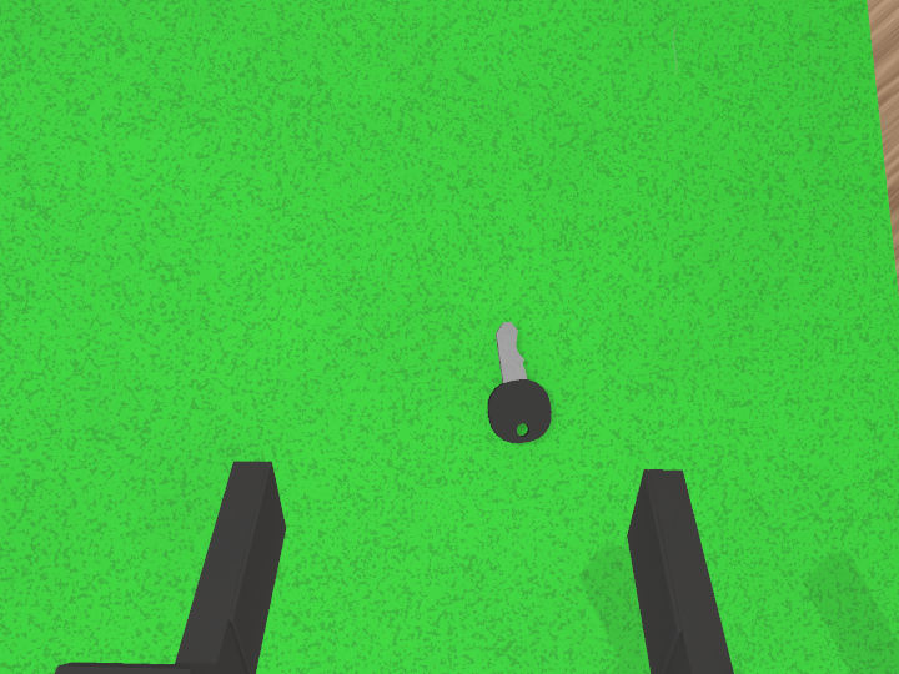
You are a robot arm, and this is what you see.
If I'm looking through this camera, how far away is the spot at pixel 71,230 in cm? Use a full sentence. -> The range from the camera to the spot at pixel 71,230 is 23.8 cm.
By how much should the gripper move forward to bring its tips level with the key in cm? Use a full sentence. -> The approach-axis offset between the TCP and the key is 9.8 cm.
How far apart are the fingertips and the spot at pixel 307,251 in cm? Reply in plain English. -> Straight-line range from the fingertips to the spot at pixel 307,251: 13.7 cm.
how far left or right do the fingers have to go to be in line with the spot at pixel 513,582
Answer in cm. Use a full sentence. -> The lateral shift required before the jaws line up with the spot at pixel 513,582 is 1.8 cm right.
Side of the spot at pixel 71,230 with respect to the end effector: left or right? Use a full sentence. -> Relative to the end effector, the spot at pixel 71,230 falls on the left.
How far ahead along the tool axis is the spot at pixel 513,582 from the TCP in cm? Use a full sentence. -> The remaining forward travel before the fingers are even with the spot at pixel 513,582 is 6.1 cm.
